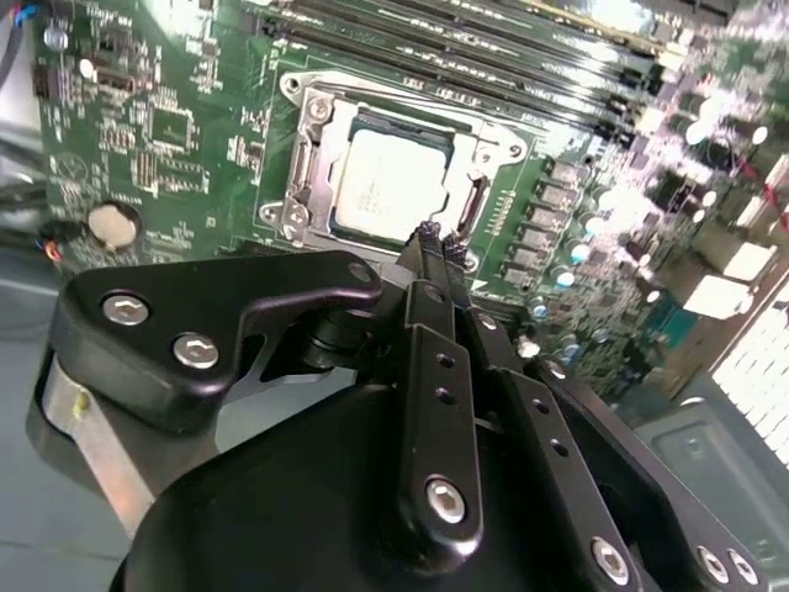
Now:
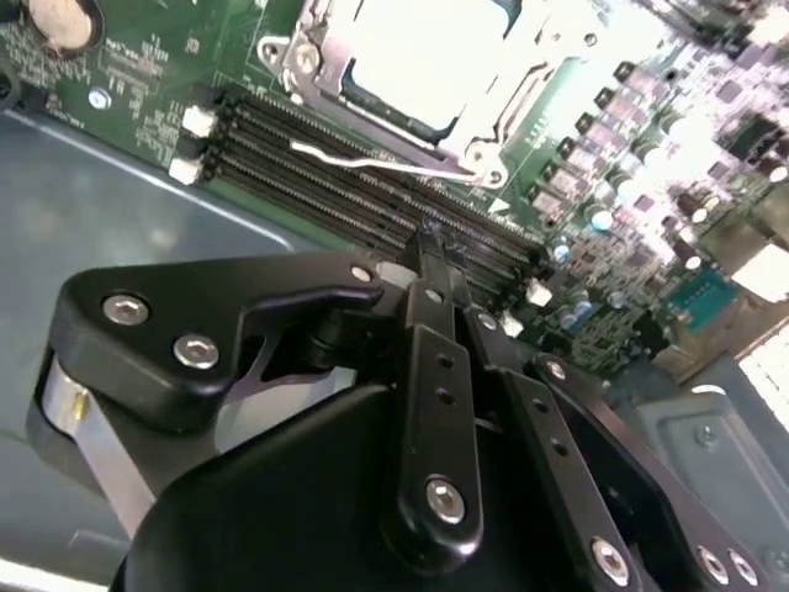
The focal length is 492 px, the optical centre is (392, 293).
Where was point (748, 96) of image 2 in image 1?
[656, 161]
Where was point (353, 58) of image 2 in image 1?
[334, 207]
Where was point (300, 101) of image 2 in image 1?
[300, 244]
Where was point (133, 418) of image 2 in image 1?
on the gripper
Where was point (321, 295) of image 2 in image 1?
on the gripper
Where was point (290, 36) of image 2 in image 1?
[282, 201]
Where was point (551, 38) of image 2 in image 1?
[483, 159]
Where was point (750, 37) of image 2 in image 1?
[636, 128]
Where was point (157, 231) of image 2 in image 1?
hidden
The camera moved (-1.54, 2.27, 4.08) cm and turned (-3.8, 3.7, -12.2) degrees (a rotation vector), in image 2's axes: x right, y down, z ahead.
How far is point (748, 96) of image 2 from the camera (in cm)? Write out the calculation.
Same point in image 1: (656, 161)
Lens distortion: small
With the camera's turn undone = (656, 161) rotated by (3.8, -3.7, 12.2) degrees = (645, 186)
Disparity in x = 645 − 748 = -103 px
Pixels from centre = 645 − 392 = 253 px
Depth = (focal length × move right − pixels from centre × move ahead) / disparity = (492 × (-1.54) − 253 × 4.08) / (-103) = (-757.68 − 1032.24) / (-103) = -1789.92 / (-103) = 17.4 cm
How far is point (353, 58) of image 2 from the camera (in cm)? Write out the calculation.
Same point in image 1: (334, 207)
Lens distortion: small
With the camera's turn undone = (334, 207) rotated by (3.8, -3.7, 12.2) degrees = (324, 158)
Disparity in y = 158 − 58 = 100 px
Pixels from centre = 158 − 293 = -135 px
Depth = (focal length × move down − pixels from centre × move ahead) / disparity = (492 × 2.27 − (-135) × 4.08) / 100 = (1116.84 − (-550.8)) / 100 = 1667.64 / 100 = 16.7 cm
